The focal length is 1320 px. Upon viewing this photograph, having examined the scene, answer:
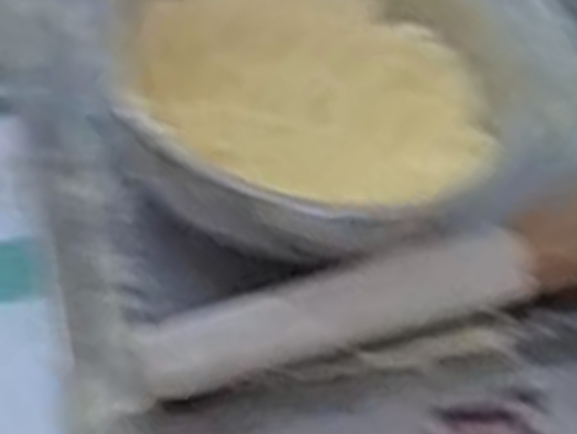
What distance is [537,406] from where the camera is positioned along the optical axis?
728mm

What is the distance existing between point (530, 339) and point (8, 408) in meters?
0.290

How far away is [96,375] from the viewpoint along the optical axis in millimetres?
680

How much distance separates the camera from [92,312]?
699mm

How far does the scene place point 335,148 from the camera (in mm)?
835

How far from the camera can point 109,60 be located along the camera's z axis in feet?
2.661

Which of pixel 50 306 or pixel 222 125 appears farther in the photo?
pixel 222 125

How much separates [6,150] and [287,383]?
0.783ft

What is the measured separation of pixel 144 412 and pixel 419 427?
0.148m

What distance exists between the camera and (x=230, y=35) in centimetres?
84.6

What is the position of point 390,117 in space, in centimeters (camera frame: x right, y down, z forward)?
(6.6, -6.4, 85.3)

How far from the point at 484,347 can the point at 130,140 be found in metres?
0.237

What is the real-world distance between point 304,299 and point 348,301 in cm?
2.5

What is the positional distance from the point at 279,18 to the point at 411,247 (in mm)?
209

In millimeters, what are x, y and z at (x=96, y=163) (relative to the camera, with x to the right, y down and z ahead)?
(-113, -31, 772)

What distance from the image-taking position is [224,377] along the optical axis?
27.33 inches

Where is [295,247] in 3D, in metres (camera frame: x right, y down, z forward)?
(0.004, 0.017, 0.721)

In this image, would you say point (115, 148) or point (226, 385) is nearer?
point (226, 385)

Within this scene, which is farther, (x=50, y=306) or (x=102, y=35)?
(x=102, y=35)

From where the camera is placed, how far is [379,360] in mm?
721

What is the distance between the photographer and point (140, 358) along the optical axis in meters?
0.685
